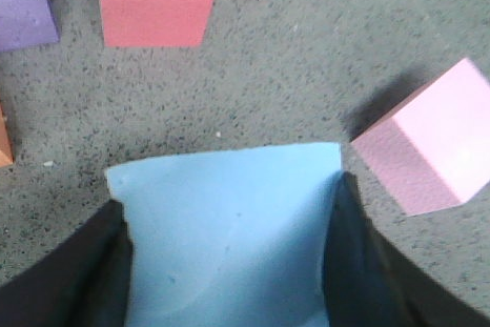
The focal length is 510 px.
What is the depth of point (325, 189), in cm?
12.3
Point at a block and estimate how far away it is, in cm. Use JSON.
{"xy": [435, 149], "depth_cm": 27.7}
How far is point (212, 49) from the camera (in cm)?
33.7
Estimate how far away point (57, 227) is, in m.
0.29
